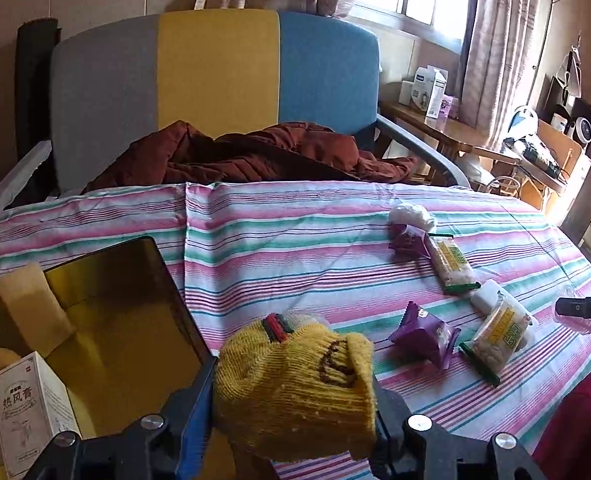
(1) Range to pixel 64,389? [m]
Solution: About 0.176 m.
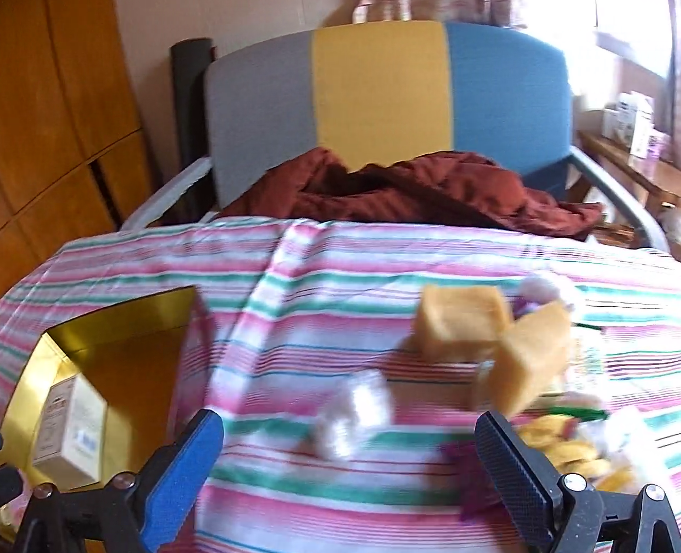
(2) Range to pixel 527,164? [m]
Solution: About 0.786 m.
